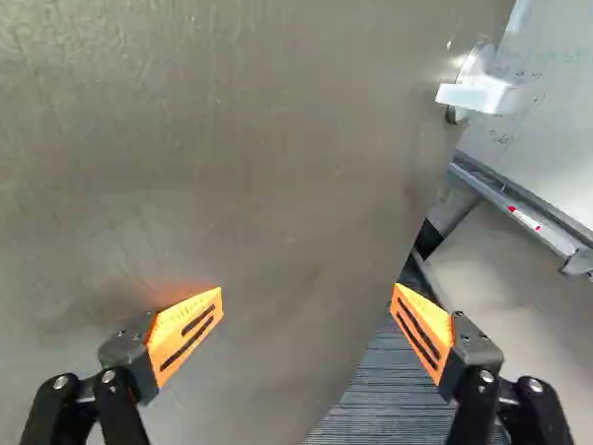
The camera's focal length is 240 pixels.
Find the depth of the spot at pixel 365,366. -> roughly 0.934 meters
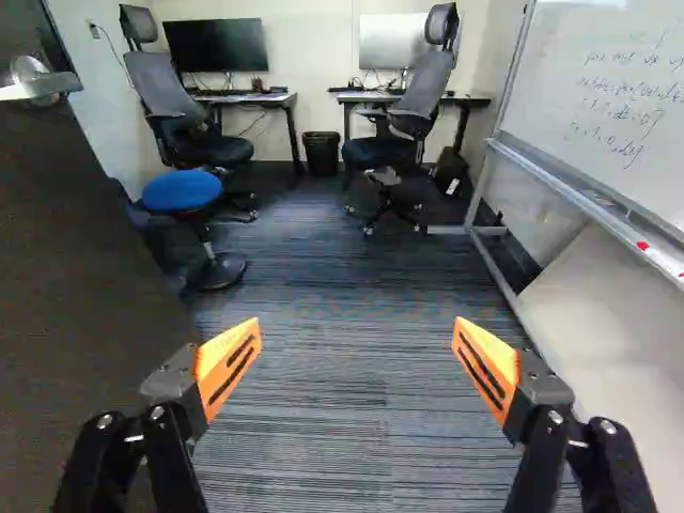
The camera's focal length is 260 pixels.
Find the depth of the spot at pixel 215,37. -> roughly 2.033 meters
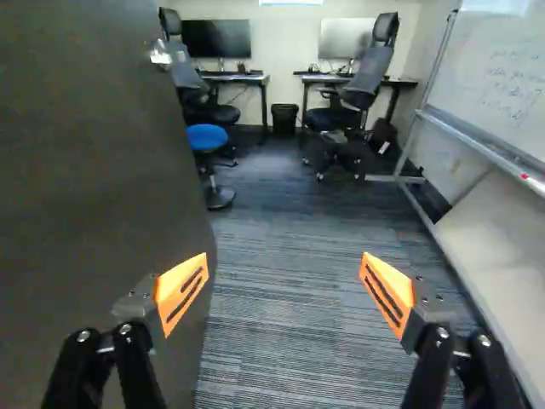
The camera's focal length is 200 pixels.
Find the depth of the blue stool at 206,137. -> roughly 1.297 meters
